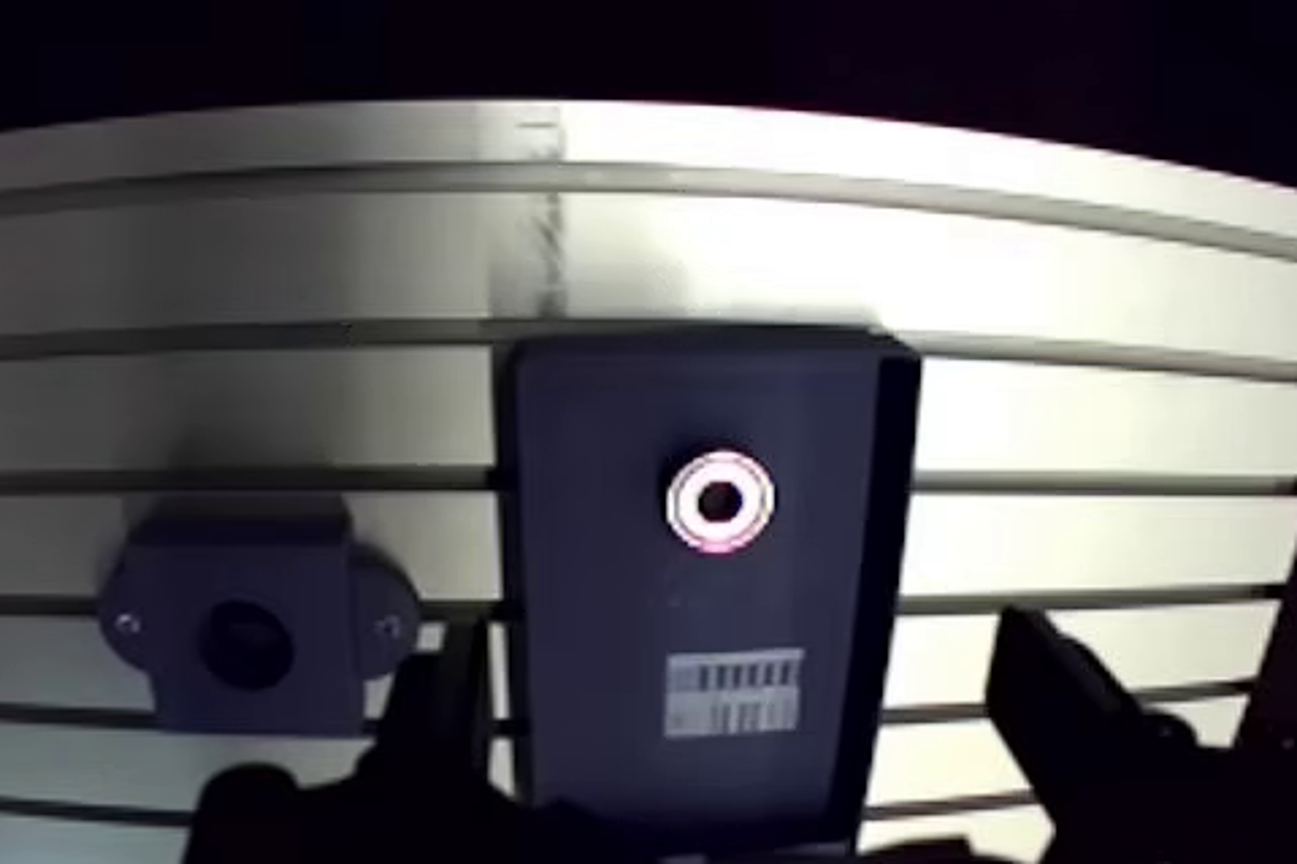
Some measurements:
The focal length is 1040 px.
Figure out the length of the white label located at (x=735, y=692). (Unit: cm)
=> It's 5cm long.
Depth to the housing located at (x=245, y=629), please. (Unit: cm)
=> Looks like 35cm.
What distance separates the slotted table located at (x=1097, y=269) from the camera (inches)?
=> The slotted table located at (x=1097, y=269) sits about 13in away.
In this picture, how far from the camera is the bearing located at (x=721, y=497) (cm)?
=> Close to 34cm.
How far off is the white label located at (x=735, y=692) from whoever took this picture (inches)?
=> 15in from the camera.
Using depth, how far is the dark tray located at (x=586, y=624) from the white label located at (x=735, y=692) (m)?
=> The distance is about 0.06m.
